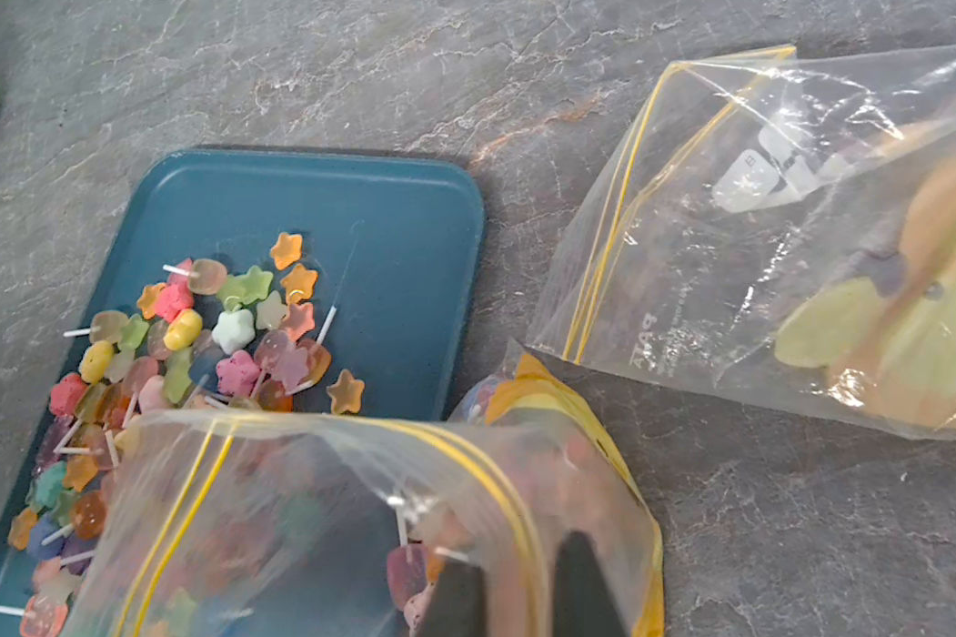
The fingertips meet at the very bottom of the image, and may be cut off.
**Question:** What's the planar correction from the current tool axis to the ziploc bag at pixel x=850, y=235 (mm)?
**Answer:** Go 149 mm right and 31 mm down.

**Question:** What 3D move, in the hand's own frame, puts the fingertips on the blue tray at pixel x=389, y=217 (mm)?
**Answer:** It's 73 mm left, 58 mm down and 262 mm forward in the gripper's frame.

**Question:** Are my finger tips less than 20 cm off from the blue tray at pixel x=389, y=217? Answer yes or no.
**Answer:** No.

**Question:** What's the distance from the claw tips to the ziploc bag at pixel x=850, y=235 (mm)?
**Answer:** 239 mm away.

